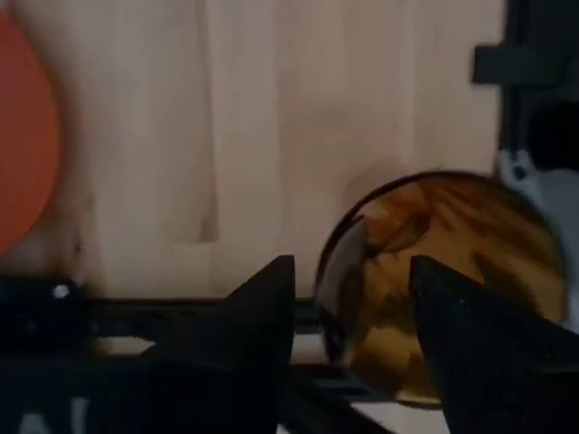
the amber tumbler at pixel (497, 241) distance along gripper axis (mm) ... 147
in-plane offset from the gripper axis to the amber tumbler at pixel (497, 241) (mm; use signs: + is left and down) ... (-102, 59)
